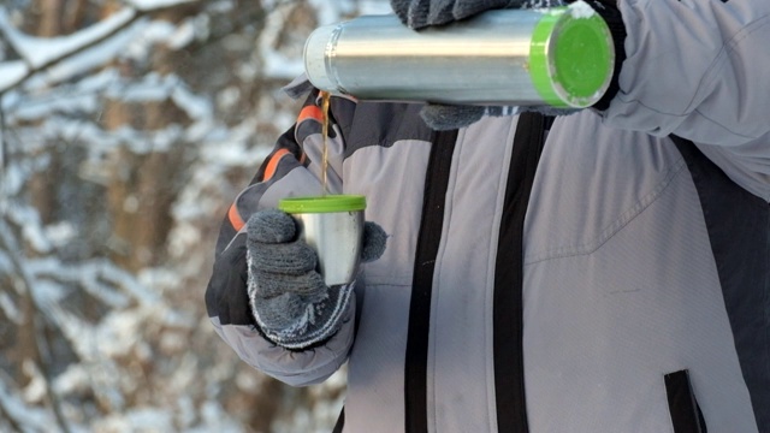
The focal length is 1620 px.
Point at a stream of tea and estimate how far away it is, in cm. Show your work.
Location: (325, 142)
Opposite edges: (324, 196), (325, 92)
Apparent span = √((325 − 324)² + (196 − 92)²) = 104 px
True span ≈ 9.7 cm
Depth = focal length × true span ÷ apparent span = 1620 × 9.7 ÷ 104 = 151.1 cm
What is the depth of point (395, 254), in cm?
148.7
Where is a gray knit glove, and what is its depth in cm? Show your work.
Location: (296, 282)
Opposite edges: (273, 209), (314, 344)
Apparent span = √((314 − 273)² + (344 − 209)²) = 141 px
True span ≈ 11.8 cm
Depth = focal length × true span ÷ apparent span = 1620 × 11.8 ÷ 141 = 135.6 cm
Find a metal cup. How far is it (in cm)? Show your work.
Location: (331, 232)
Opposite edges: (314, 197), (353, 279)
Apparent span = √((353 − 314)² + (279 − 197)²) = 91 px
True span ≈ 7.5 cm
Depth = focal length × true span ÷ apparent span = 1620 × 7.5 ÷ 91 = 133.5 cm
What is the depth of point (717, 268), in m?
1.380
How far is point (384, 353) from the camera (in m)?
1.488
